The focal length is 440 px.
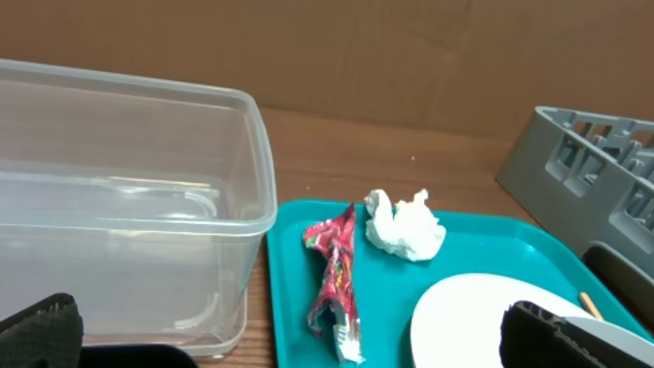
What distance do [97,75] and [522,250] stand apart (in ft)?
1.398

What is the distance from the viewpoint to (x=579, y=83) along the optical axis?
0.704 m

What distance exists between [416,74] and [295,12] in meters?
0.197

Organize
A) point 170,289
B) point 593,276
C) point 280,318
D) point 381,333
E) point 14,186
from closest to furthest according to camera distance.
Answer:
point 170,289 → point 280,318 → point 381,333 → point 14,186 → point 593,276

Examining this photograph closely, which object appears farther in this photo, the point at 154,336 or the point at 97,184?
the point at 97,184

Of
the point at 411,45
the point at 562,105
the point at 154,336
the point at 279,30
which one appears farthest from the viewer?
the point at 562,105

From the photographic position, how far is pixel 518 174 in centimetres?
56.0

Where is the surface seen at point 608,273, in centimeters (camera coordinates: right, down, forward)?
(27.2, 8.7, 45.3)

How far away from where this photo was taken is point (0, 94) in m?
0.316

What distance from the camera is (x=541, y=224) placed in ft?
1.706

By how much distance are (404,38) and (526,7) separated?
174 mm

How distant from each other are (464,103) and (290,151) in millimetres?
308

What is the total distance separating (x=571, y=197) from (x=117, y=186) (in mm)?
458

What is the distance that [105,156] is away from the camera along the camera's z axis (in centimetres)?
36.8

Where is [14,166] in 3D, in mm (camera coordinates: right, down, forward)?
(-264, -15, 352)

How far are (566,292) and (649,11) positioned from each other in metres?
0.487

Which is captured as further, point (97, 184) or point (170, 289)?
point (97, 184)

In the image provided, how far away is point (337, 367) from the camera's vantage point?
290mm

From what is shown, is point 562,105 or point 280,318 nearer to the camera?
point 280,318

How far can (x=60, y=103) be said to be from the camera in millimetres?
330

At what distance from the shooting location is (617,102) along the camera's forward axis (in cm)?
73.9

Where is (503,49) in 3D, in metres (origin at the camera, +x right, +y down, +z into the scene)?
(0.252, -0.193, 0.643)

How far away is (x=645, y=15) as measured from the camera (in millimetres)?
657
